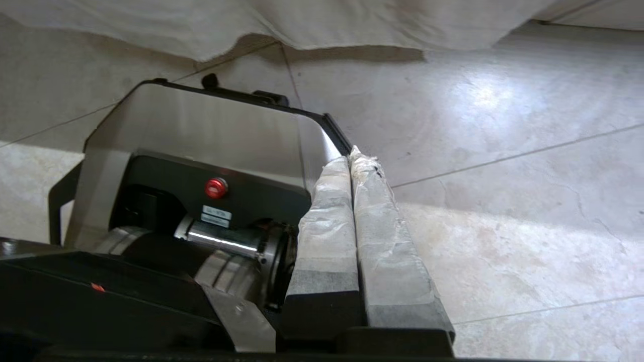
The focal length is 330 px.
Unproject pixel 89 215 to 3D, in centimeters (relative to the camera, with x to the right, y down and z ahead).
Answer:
(-33.9, 4.6, 46.6)

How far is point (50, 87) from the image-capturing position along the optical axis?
2.368 ft

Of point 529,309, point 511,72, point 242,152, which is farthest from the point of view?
point 529,309

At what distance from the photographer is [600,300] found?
0.641 m

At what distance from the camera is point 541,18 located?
486 mm

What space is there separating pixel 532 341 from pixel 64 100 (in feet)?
3.782

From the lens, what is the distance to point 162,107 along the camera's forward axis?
417 mm

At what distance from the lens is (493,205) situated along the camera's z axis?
2.059 ft

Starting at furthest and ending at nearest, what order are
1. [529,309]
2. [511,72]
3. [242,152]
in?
1. [529,309]
2. [511,72]
3. [242,152]

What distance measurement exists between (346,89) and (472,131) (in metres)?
0.247

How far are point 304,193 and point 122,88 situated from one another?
1.796ft

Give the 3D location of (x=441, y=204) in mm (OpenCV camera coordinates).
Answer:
(232, 41, 643)

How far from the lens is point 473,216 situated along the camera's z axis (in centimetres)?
63.8

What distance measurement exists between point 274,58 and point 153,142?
0.298m

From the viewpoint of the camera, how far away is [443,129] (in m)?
0.608

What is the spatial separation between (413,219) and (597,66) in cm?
40.7

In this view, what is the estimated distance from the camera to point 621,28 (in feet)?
1.544

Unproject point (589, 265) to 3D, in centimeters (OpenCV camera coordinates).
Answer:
(51.6, 15.8, 62.7)

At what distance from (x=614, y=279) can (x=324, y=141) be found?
654 mm

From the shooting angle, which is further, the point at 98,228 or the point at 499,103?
the point at 499,103

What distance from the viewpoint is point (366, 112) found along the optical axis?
24.50 inches

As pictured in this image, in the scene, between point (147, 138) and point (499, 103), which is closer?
point (147, 138)
